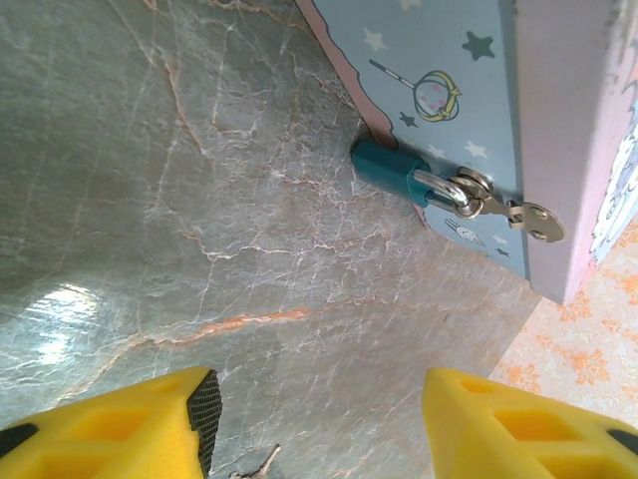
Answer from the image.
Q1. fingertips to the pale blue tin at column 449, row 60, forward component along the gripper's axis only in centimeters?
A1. 1.9

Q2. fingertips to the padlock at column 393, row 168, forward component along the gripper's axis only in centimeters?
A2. 5.8

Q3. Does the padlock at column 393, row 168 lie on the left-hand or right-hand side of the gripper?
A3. right

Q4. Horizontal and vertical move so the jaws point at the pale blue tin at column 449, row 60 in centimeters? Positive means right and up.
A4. [2.6, 7.0]

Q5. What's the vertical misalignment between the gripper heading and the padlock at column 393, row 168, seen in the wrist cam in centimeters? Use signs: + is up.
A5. 3.7

